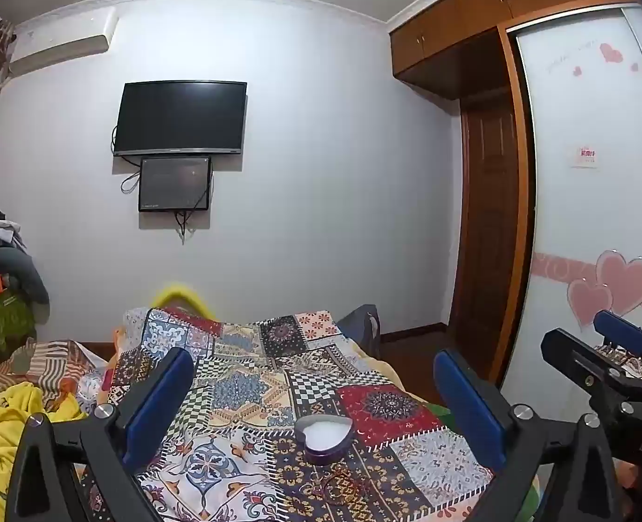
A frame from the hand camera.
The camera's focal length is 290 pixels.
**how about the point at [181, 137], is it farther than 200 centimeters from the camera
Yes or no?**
no

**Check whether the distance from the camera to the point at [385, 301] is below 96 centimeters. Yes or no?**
no

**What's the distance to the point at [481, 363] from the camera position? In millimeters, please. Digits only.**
1842

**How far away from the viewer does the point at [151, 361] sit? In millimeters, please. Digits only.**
625

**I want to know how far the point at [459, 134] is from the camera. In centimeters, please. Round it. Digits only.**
205

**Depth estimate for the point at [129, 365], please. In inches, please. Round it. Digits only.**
24

